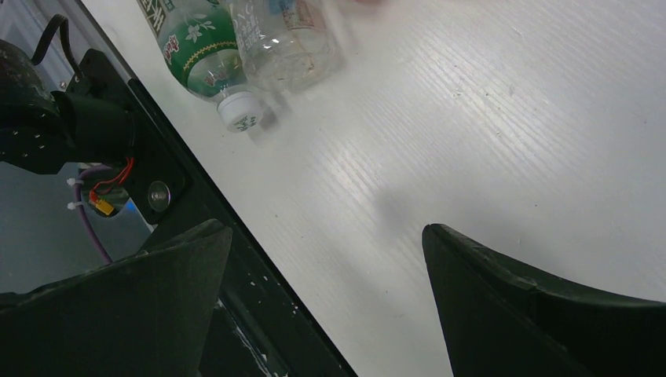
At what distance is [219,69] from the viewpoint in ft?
0.797

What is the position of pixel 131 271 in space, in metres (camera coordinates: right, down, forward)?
(-0.052, 0.022, 0.087)

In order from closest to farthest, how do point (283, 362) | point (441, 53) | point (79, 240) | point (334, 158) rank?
1. point (441, 53)
2. point (334, 158)
3. point (283, 362)
4. point (79, 240)

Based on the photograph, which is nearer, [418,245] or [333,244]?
[418,245]

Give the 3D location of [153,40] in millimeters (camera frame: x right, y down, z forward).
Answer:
(-177, -147, 336)

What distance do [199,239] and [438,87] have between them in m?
0.186

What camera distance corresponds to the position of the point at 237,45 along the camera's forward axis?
0.247 metres

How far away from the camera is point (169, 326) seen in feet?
0.314

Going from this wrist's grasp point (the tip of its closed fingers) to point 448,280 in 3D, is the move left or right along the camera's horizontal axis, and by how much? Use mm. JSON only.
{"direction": "right", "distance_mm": 44}

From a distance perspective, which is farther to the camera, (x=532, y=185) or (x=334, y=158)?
(x=334, y=158)

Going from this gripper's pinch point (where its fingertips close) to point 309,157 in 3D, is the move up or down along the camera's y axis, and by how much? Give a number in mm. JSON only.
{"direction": "up", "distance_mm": 42}

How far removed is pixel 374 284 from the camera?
0.832 ft

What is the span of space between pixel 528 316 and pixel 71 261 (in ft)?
1.594

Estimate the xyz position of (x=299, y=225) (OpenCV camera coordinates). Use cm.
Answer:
(-2.5, 3.2, 27.8)

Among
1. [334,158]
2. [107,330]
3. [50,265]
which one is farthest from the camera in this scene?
[50,265]

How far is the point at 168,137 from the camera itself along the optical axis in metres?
0.331

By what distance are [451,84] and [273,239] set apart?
18.3cm

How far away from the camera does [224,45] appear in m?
0.240

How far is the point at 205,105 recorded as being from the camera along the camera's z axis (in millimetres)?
313

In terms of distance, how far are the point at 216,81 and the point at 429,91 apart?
15.3 cm

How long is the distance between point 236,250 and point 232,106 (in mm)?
131

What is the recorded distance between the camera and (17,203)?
0.444 metres

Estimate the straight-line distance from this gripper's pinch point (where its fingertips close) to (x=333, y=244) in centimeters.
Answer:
12.0

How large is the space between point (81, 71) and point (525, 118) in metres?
0.432

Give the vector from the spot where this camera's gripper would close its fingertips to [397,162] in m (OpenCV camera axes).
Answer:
(0.051, -0.036, 0.094)

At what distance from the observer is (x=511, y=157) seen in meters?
0.214

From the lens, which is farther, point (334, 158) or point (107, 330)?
point (334, 158)
